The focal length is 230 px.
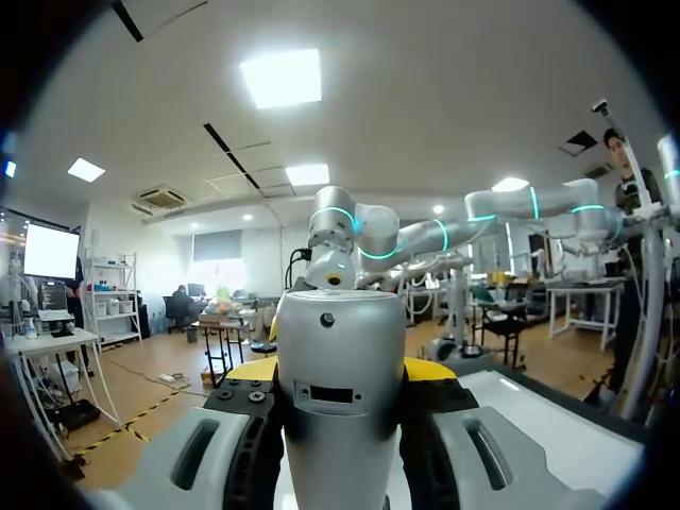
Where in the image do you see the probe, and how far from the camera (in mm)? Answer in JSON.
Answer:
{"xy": [340, 371], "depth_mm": 69}

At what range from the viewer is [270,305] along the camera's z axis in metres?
3.872

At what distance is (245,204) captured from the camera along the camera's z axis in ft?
12.155

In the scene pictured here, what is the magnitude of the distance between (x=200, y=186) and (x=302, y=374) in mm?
3801

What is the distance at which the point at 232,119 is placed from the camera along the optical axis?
1.661m

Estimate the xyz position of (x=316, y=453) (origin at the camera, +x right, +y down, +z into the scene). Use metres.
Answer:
(-0.011, 0.075, 0.065)

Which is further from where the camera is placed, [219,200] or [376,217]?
[219,200]

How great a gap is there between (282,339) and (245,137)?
261.3 cm

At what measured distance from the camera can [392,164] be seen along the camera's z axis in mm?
2943

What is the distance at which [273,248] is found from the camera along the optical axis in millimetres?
4750

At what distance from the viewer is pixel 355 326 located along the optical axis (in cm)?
7.1

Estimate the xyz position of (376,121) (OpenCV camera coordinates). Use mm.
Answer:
(330, -1480, 2011)

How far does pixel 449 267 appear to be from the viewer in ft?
6.121

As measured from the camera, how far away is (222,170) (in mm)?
2584

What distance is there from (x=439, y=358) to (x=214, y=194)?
4.099 meters

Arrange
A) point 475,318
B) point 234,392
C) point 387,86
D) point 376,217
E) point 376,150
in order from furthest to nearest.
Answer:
point 376,150 → point 475,318 → point 387,86 → point 376,217 → point 234,392

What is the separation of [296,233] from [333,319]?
4.980 metres

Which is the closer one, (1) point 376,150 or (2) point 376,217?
(2) point 376,217
